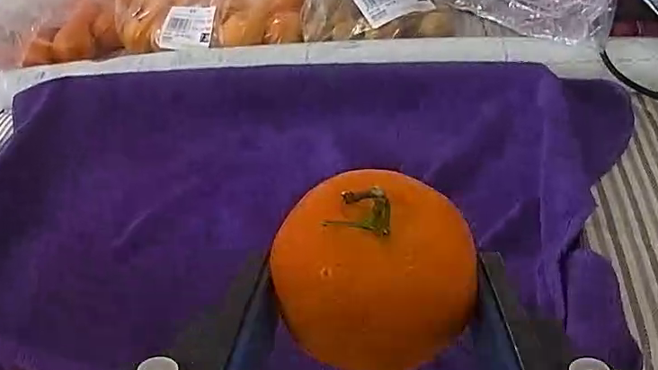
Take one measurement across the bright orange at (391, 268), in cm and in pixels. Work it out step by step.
Physical span ≈ 3.9 cm
Opposite edges: (277, 301), (473, 245)
Apparent span = √((473 − 277)² + (301 − 245)²) = 204 px
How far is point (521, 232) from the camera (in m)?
0.247
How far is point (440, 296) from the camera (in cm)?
9.6
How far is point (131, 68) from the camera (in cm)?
35.8
